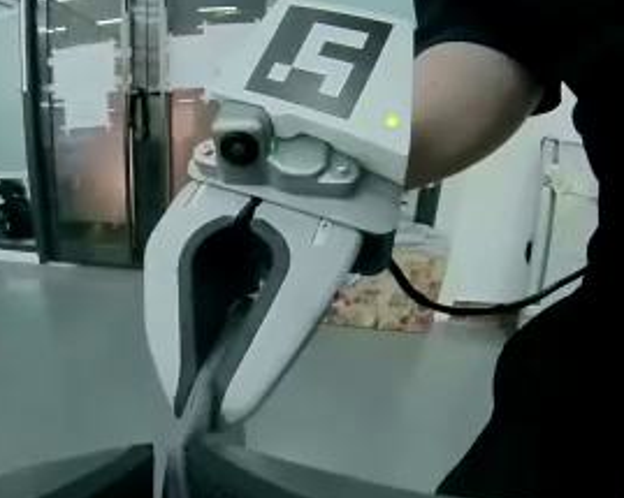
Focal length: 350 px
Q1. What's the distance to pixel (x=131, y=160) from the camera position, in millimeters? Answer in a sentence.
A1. From the lens, pixel (x=131, y=160) is about 1983 millimeters away.

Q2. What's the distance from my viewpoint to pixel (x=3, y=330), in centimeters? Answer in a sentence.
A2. Measured from the camera, pixel (x=3, y=330) is 121.8 centimeters away.

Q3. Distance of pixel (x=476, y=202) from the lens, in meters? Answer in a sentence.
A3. The camera sees pixel (x=476, y=202) at a depth of 1.976 meters.

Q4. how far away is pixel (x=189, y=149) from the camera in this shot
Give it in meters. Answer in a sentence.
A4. Seen from the camera, pixel (x=189, y=149) lies at a depth of 2.038 meters.

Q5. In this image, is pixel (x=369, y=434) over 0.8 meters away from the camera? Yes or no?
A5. Yes

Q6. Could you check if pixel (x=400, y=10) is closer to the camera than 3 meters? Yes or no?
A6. Yes

